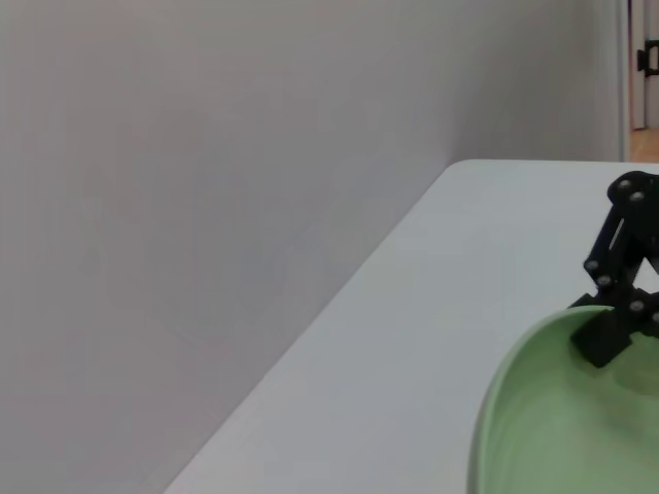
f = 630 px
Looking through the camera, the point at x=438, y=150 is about 896 mm away.
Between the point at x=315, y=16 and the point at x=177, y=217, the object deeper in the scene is the point at x=315, y=16.
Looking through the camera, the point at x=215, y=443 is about 598 mm away.
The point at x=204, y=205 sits 569 mm from the camera.
